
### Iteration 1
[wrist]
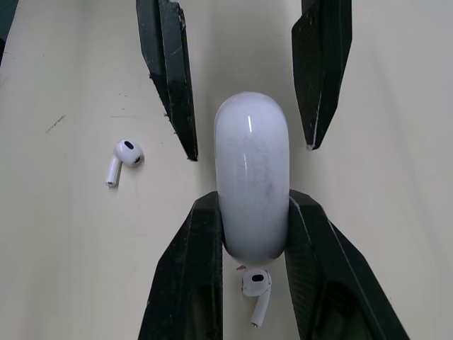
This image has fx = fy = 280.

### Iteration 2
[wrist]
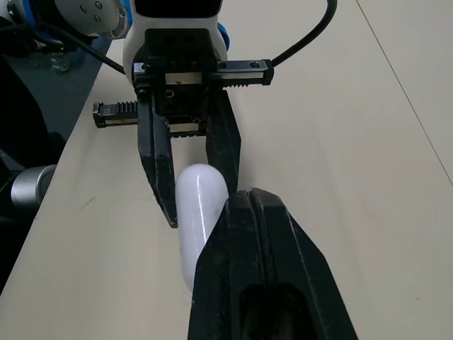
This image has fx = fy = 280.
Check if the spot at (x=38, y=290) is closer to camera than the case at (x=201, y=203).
no
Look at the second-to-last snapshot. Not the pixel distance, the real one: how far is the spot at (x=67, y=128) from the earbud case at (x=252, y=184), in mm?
approximately 158 mm
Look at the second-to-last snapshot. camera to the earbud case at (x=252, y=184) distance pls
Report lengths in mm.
approximately 75 mm
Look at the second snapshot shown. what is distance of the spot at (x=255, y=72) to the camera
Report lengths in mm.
approximately 151 mm
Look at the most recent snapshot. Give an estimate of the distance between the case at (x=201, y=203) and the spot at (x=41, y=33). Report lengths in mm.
approximately 219 mm
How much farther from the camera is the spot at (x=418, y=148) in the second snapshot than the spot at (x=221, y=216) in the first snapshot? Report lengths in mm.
202 mm
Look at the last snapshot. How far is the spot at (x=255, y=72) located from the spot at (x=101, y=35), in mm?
approximately 171 mm
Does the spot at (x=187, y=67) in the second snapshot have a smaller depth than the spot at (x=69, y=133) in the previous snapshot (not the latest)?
yes
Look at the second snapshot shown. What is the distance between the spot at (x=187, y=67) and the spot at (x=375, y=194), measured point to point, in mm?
approximately 206 mm
